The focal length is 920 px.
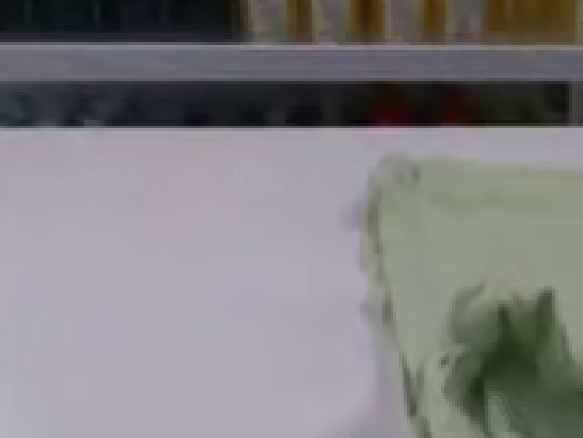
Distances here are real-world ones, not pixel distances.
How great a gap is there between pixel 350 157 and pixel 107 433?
0.253m

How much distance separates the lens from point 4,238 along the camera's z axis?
424 mm

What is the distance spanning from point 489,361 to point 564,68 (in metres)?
0.819

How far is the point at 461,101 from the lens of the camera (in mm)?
1209

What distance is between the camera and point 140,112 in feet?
4.220

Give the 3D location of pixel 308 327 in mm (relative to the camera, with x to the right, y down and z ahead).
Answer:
(7, 40, 340)

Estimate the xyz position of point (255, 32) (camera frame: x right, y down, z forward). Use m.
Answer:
(-0.033, -0.201, 1.062)

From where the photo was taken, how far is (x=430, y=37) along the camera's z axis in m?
1.056

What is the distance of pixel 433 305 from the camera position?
0.337 meters

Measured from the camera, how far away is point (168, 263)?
39.4 cm

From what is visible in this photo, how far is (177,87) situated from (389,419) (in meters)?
1.033

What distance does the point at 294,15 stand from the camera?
1057mm

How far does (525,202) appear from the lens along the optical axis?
0.413 meters

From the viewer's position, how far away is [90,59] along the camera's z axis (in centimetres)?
105.7

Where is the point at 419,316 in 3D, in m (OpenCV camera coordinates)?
(0.047, 0.035, 0.329)

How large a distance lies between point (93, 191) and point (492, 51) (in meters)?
0.661

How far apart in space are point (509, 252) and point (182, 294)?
0.132 metres
